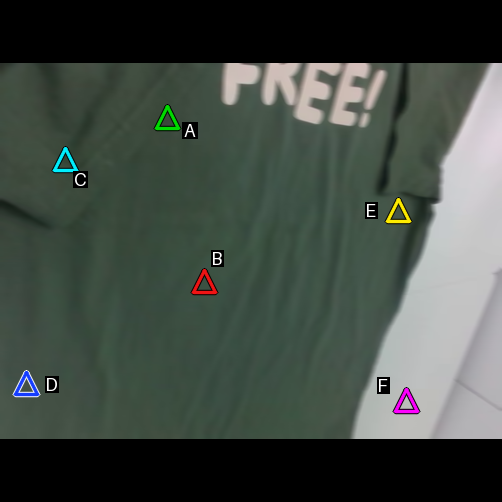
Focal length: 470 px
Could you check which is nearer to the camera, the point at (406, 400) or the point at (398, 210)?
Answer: point at (398, 210)
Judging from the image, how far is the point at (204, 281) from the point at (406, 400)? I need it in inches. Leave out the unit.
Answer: 21.0
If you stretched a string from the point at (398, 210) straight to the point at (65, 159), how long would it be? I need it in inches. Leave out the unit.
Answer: 14.4
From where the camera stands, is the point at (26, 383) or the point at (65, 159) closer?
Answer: point at (65, 159)
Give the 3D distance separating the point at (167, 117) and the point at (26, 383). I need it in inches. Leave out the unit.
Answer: 8.1
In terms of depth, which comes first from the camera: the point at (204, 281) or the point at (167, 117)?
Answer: point at (167, 117)
